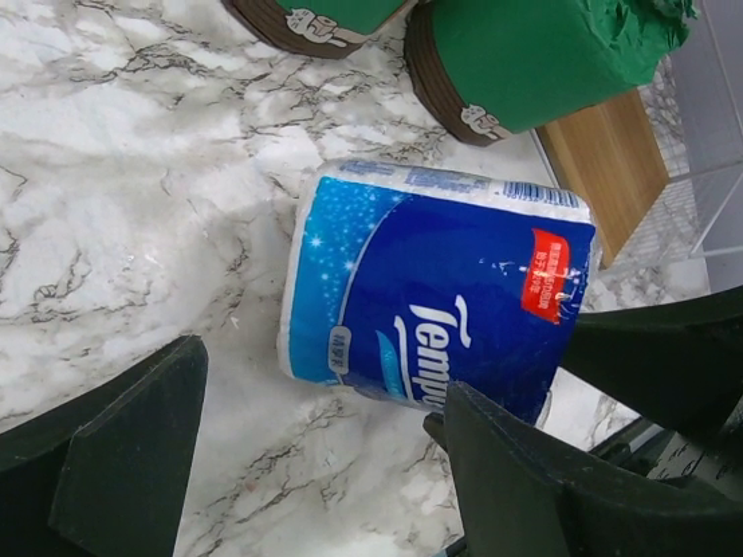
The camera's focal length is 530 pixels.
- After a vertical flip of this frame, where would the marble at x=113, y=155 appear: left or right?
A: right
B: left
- B
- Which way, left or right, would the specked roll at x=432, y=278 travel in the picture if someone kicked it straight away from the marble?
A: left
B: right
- B
